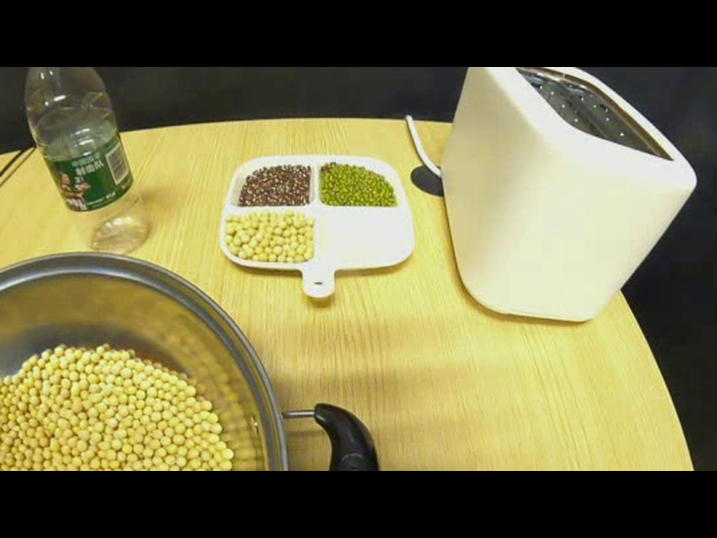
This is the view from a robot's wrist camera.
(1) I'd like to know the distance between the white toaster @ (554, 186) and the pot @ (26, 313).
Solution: 30.3 centimetres
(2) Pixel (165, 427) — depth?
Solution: 19.7 centimetres
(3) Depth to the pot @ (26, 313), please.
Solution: 19.2 centimetres
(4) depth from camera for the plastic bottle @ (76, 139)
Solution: 21.9 centimetres
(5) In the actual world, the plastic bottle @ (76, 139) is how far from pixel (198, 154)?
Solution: 20.0 centimetres
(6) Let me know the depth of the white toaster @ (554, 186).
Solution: 20.6 centimetres
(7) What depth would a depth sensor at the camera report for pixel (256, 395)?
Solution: 15.7 centimetres
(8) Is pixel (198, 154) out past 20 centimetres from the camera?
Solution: yes
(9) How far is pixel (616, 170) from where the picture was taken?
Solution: 18.9 centimetres
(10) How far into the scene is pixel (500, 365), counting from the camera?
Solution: 26.3 centimetres
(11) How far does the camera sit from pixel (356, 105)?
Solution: 54.1 centimetres
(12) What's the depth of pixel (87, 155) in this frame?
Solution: 22.9 centimetres
